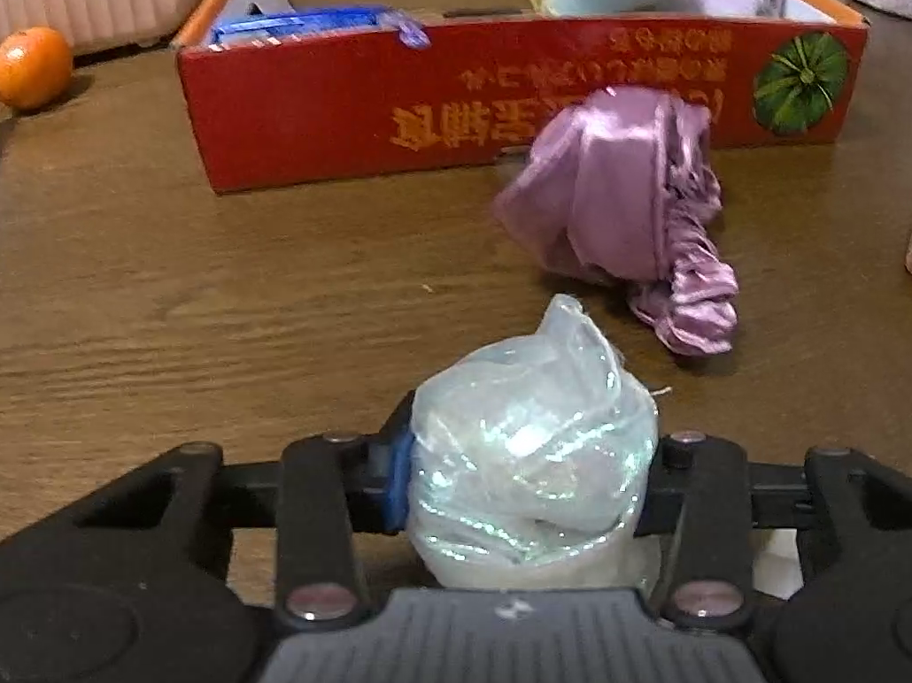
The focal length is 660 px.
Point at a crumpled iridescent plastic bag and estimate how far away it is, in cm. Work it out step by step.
Position in the image: (530, 456)
Edges: (414, 439), (655, 448)
Span in the image = sqrt((655 - 414)^2 + (448 - 439)^2) = 241 px
Actual span: about 4.1 cm
Depth = focal length * actual span / span in the image = 660 * 4.1 / 241 = 11.2 cm
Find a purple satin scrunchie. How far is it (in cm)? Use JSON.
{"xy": [623, 208], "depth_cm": 18.3}
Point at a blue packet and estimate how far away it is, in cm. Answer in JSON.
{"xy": [309, 24], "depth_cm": 25.3}
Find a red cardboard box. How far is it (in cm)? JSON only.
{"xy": [504, 106], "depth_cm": 27.6}
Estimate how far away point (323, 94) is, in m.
0.25
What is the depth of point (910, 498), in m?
0.08
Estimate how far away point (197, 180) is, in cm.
28.6
